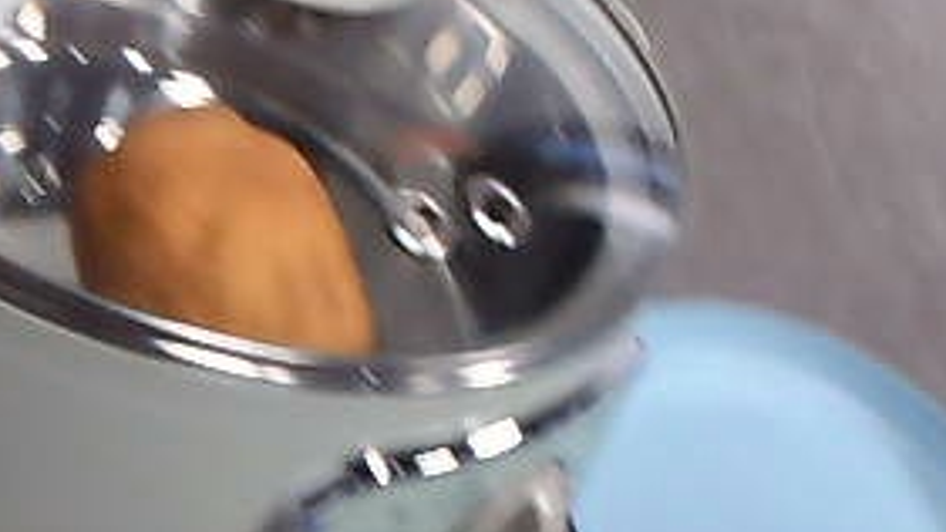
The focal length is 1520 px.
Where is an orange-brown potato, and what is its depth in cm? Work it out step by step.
Position in the image: (203, 220)
Edge pixels: (79, 180), (352, 255)
Size in pixels = sqrt((352 - 79)^2 + (255 - 180)^2) = 283 px
Real size ≈ 7.2 cm
Depth = focal length * real size / size in pixels = 1520 * 7.2 / 283 = 38.7 cm
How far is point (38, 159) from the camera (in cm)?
43.2
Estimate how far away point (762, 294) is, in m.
0.631
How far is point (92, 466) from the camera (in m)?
0.296
